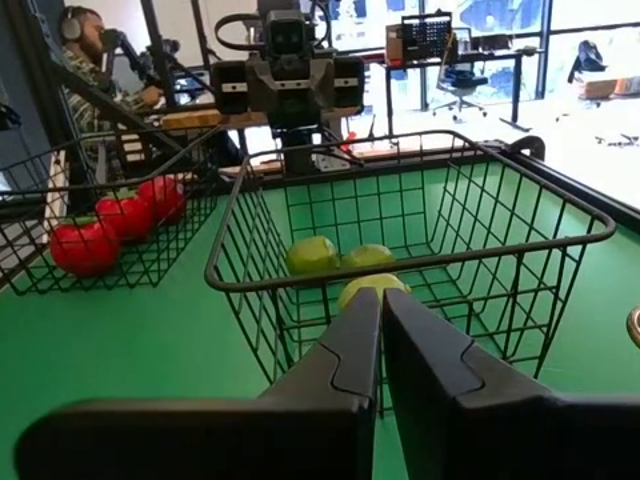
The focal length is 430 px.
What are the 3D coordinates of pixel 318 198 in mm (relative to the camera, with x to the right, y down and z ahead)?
(-2, -65, 672)

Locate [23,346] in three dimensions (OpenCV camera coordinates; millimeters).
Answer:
(-267, 96, 406)

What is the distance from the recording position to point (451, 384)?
59 millimetres

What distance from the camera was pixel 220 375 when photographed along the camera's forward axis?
33.5 cm

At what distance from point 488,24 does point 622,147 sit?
1.55 m

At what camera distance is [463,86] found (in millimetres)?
3583

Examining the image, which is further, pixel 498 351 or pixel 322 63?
pixel 322 63

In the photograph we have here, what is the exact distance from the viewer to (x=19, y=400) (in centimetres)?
33.8

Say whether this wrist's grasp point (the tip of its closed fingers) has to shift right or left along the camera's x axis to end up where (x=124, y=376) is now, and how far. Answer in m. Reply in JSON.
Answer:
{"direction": "left", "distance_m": 0.171}

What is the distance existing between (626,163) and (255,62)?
3786 mm

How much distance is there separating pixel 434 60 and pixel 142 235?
130.18 inches

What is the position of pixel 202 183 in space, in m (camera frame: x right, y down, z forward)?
(-0.204, -0.099, 0.768)

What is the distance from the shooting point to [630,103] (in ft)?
12.55

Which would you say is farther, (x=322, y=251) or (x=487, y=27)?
(x=487, y=27)

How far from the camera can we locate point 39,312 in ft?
1.51

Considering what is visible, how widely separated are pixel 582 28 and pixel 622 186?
5.171ft

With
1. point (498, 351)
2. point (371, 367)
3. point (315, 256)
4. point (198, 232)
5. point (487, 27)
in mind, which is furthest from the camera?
point (487, 27)

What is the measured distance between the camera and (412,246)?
493 mm

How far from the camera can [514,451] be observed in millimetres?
40

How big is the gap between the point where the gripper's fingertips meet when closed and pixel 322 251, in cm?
31.9

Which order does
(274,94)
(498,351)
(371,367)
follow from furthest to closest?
(274,94) → (498,351) → (371,367)

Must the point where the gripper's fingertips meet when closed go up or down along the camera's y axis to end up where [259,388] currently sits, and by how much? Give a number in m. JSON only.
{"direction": "down", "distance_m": 0.091}

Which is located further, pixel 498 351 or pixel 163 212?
pixel 163 212

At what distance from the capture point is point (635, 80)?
12.118ft

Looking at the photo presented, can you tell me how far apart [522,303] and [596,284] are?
80mm

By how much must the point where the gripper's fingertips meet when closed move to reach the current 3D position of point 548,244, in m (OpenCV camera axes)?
(0.104, -0.016, 0.113)

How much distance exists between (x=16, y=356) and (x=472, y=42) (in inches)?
154.00
